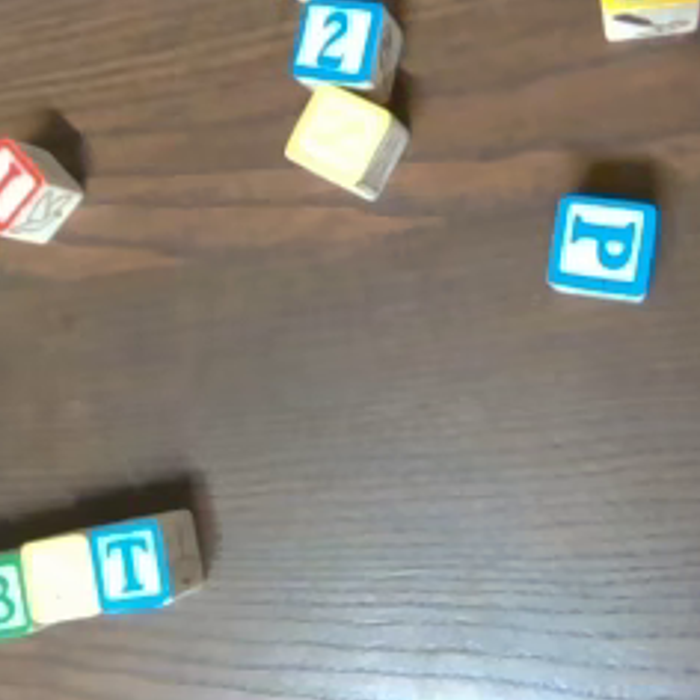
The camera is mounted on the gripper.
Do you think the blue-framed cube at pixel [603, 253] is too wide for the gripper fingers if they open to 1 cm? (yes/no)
Yes.

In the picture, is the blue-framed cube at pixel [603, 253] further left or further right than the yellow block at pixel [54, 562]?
Right.

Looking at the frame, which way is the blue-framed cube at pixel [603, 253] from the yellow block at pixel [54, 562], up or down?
Up.

